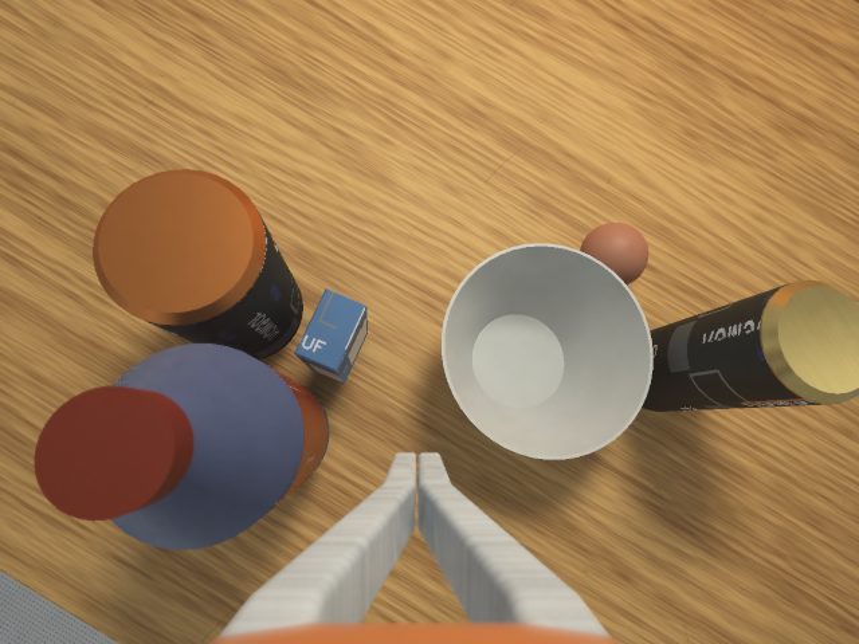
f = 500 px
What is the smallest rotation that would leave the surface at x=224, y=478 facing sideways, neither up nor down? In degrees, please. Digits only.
29
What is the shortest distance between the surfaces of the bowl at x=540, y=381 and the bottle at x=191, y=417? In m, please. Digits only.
0.068
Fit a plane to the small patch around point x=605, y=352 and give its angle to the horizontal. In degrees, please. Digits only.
65
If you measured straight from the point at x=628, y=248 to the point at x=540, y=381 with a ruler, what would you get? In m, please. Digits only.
0.099
